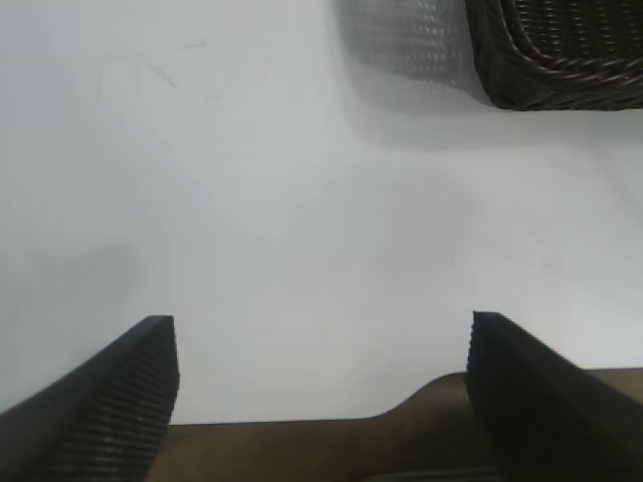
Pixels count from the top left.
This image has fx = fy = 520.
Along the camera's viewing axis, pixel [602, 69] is 27.5 cm out.
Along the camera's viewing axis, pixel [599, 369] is 32.2 cm out.
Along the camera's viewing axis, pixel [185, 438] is 29.5 cm out.
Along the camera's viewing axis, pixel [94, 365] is 9.3 cm out.
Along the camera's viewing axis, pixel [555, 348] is 32.4 cm out.
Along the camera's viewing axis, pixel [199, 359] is 30.8 cm out.
